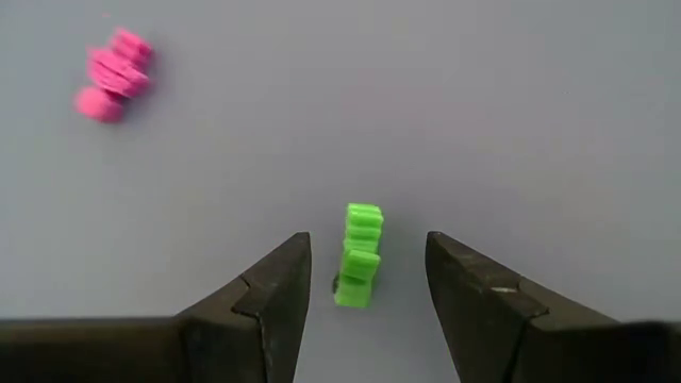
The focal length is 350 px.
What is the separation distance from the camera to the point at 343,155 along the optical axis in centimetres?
12.5

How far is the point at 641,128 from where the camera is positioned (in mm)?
112

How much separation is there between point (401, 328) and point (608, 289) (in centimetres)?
6.8

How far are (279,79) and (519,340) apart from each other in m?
0.110

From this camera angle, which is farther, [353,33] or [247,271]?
[353,33]

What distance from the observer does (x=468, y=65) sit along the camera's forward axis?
120 mm

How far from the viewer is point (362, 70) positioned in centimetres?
12.4

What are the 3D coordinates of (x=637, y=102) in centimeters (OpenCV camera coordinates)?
(9.7, -2.9, 11.3)

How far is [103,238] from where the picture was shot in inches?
5.36

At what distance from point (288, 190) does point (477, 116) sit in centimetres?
7.1

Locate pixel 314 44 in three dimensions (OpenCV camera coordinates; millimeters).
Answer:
(-9, -54, 127)

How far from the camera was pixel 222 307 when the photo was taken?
6.1cm

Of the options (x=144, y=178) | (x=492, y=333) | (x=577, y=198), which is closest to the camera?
(x=492, y=333)

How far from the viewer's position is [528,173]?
0.382 feet

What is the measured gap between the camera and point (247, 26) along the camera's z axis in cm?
13.1

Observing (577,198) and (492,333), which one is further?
(577,198)

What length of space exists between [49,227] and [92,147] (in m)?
0.037
